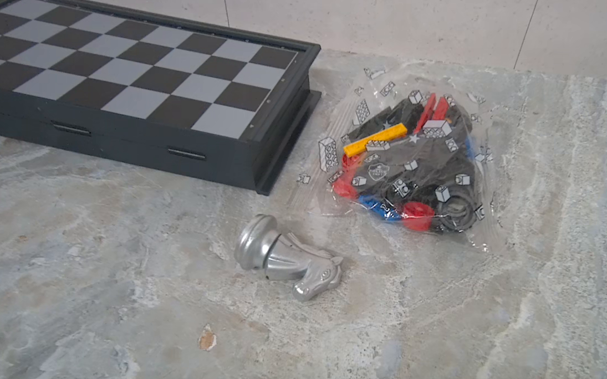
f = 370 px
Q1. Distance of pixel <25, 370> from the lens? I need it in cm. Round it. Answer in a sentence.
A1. Relative to the camera, pixel <25, 370> sits at a depth of 18 cm.

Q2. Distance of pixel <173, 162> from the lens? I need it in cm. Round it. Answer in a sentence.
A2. Relative to the camera, pixel <173, 162> sits at a depth of 26 cm.

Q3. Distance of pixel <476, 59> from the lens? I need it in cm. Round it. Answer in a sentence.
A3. Relative to the camera, pixel <476, 59> sits at a depth of 40 cm.

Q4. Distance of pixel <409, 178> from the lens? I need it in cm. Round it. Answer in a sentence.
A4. Relative to the camera, pixel <409, 178> sits at a depth of 22 cm.

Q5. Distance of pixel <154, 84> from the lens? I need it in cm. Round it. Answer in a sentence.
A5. Relative to the camera, pixel <154, 84> sits at a depth of 27 cm.

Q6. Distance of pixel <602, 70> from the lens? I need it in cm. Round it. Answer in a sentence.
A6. Relative to the camera, pixel <602, 70> sits at a depth of 38 cm.

